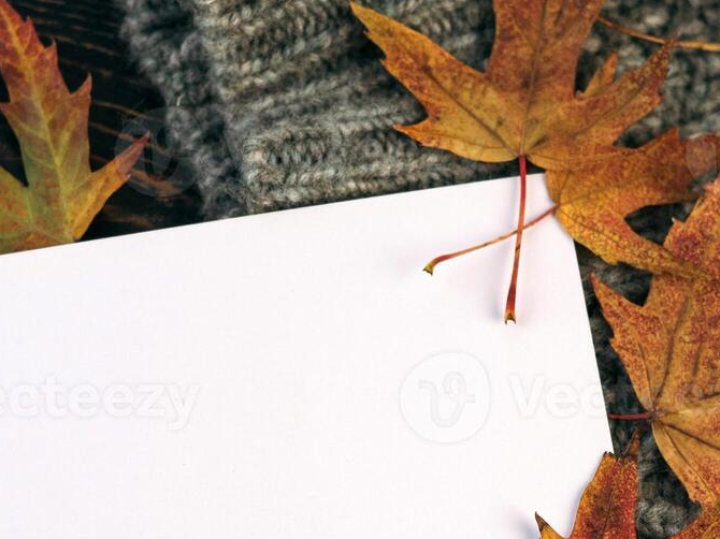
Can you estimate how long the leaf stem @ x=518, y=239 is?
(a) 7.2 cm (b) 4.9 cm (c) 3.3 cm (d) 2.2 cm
c
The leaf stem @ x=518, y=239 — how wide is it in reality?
0.2 cm.
